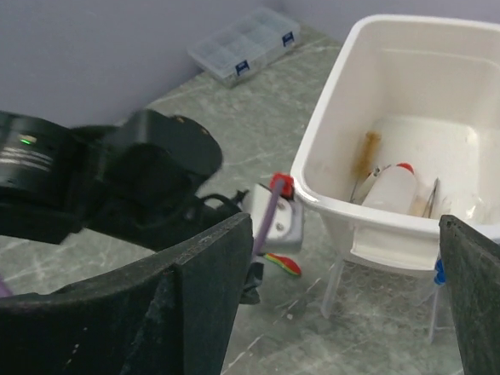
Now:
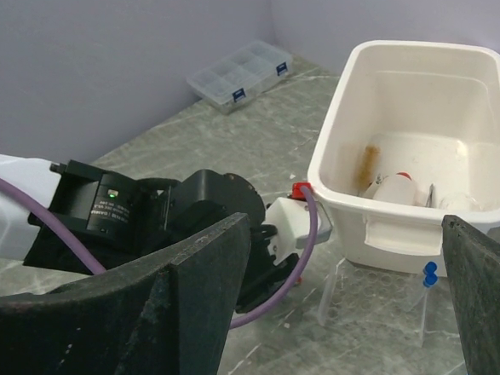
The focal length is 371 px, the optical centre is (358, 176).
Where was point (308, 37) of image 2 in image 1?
[317, 4]
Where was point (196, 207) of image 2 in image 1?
moved
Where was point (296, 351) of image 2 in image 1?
[299, 344]
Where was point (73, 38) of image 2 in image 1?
[62, 5]
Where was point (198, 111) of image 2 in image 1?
[200, 84]
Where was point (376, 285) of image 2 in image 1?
[384, 277]
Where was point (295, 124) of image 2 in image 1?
[301, 99]
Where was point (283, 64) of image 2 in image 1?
[289, 33]
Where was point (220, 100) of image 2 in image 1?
[222, 72]
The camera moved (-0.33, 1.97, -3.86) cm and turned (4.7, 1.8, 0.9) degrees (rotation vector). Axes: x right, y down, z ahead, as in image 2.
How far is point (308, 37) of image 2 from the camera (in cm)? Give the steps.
Match in image 1: (317, 4)
Lens distortion: small
Without the rotation = (317, 4) rotated by (-4.7, -1.8, -0.9) degrees = (304, 40)
Parallax in x = 304 − 308 = -4 px, too small to triangulate
Depth ≈ 84.3 cm
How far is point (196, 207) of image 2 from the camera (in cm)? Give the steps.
Match in image 1: it moved, so can't triangulate
Depth ≈ 29.6 cm
